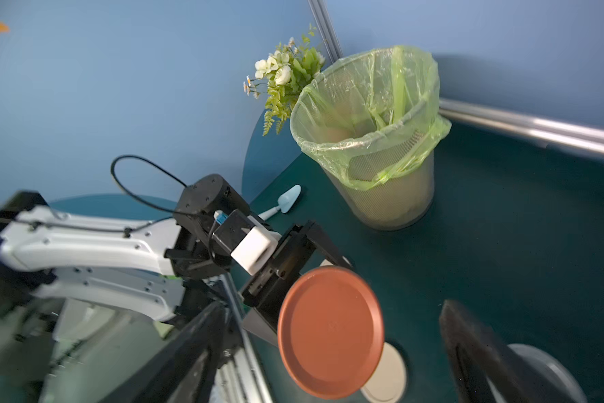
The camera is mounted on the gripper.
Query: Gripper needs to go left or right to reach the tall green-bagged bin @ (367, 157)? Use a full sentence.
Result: To center on the tall green-bagged bin, the arm must translate right.
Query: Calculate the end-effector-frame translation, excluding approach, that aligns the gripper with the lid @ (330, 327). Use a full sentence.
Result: The in-plane displacement between the gripper axis and the lid @ (330, 327) amounts to 0.2 centimeters right and 7.5 centimeters down.
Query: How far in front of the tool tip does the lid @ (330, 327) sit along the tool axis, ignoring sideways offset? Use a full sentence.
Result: The lid @ (330, 327) lies ahead of the gripper tips, along the gripper axis, by 4.7 centimeters.
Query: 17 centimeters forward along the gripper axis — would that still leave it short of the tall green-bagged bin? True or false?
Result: true
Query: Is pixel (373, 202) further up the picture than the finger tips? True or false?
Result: True.
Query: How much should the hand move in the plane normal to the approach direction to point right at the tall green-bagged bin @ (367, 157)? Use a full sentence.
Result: The sideways and vertical offset from the gripper's axis to the tall green-bagged bin @ (367, 157) is 5.6 centimeters right and 2.9 centimeters down.
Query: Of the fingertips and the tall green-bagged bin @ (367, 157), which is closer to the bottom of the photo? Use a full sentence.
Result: The fingertips are nearer the bottom of the photo than the tall green-bagged bin @ (367, 157).
